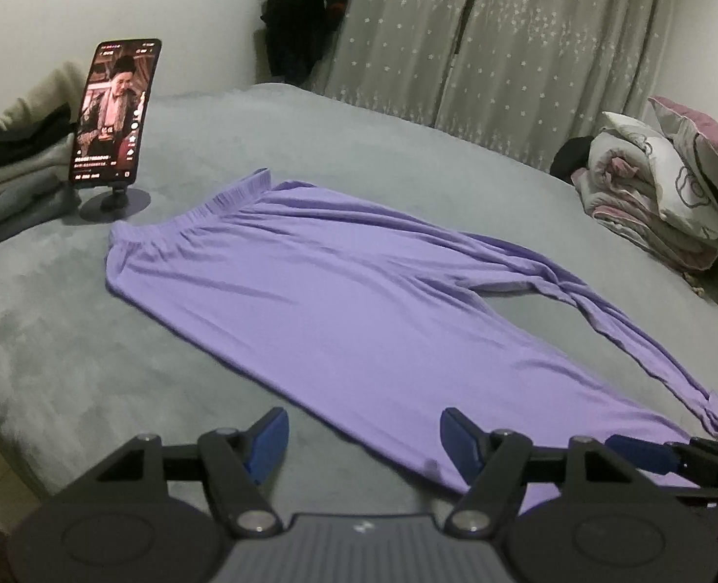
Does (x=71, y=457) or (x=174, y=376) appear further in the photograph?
(x=174, y=376)

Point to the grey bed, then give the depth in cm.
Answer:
(97,355), 17.0 cm

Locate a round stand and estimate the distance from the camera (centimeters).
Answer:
(125,203), 32.7 centimeters

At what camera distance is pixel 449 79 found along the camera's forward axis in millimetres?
2073

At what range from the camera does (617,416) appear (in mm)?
221

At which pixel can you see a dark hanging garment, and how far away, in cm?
[298, 28], 189.7 cm

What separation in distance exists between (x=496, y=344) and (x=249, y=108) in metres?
0.955

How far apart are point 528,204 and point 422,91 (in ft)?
6.107

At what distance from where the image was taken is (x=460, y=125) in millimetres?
2192

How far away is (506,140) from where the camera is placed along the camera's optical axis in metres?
2.132

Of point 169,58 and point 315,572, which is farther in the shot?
point 169,58

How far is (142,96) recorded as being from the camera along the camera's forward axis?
0.910 ft

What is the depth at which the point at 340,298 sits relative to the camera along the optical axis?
0.262m

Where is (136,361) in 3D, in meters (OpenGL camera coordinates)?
(-0.126, -0.037, -0.176)

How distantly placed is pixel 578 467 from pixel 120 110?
41.7 centimetres

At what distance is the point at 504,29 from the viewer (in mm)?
1780

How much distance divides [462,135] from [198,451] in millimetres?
2506

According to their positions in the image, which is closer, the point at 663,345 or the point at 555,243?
the point at 663,345

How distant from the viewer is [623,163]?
31.47 inches

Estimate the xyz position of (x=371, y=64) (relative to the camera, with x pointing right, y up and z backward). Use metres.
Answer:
(0.083, 1.567, -2.165)
